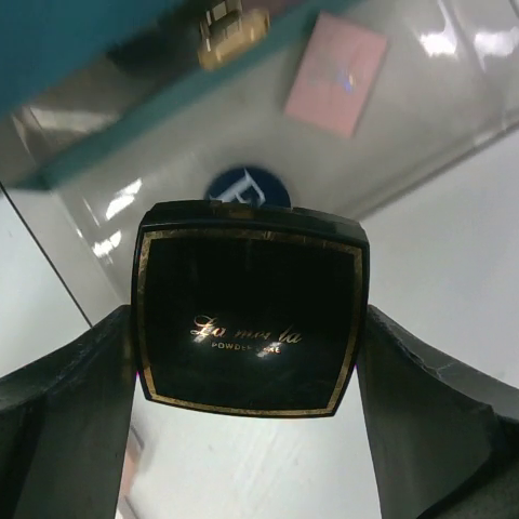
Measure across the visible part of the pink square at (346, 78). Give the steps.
Actual size ≈ 5.4 cm
Endpoints: (301, 61), (371, 88)
Size in pixels = √((371 - 301)² + (88 - 61)²) = 75 px
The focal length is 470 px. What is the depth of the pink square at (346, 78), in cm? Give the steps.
Distance from the camera = focal length × actual size / size in pixels = 470 × 5.4 / 75 = 33.8 cm
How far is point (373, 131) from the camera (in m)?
0.348
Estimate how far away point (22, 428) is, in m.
0.067
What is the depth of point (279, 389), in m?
0.137
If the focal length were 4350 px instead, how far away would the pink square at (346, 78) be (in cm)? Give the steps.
Distance from the camera = focal length × actual size / size in pixels = 4350 × 5.4 / 75 = 313.2 cm
